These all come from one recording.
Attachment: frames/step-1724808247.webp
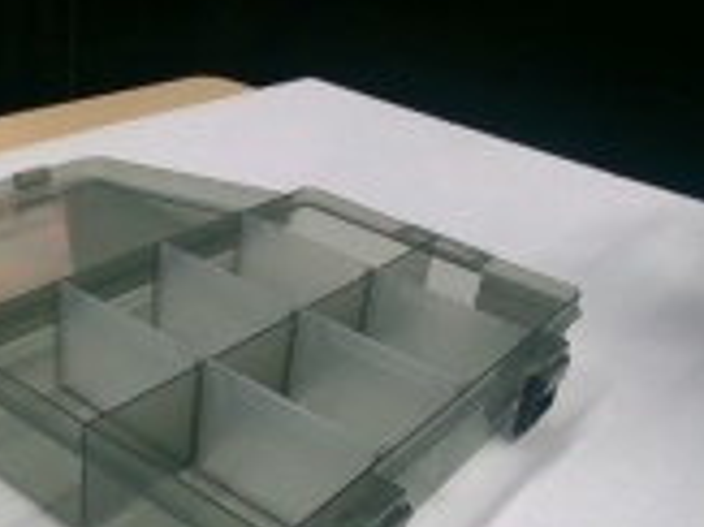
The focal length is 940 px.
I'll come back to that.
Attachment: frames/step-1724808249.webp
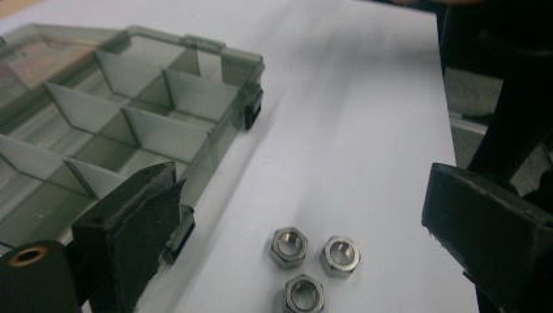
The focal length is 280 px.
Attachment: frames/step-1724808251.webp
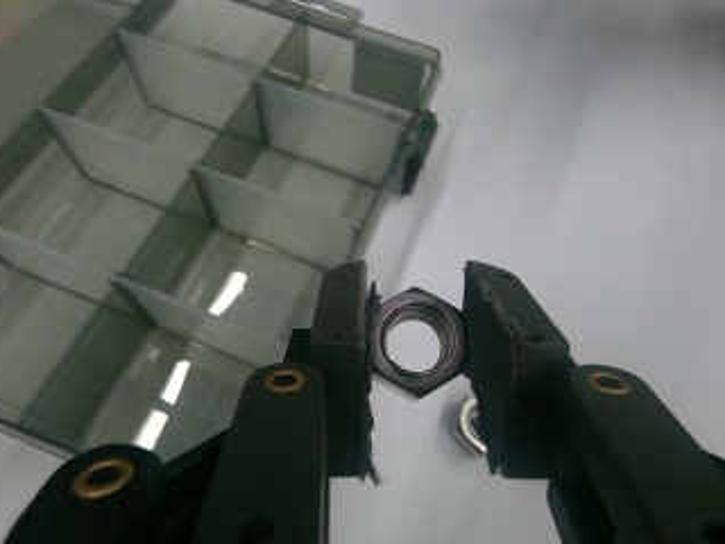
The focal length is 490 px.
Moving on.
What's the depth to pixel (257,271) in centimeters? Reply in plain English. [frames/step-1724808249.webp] Maybe 16.7 cm.
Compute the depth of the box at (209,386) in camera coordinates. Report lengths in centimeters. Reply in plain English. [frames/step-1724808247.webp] It's 27.7 cm away.
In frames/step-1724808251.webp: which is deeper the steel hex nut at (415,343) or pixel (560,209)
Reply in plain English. Pixel (560,209) is further away.
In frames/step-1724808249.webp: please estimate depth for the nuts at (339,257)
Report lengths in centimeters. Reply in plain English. Looks like 16.9 cm.
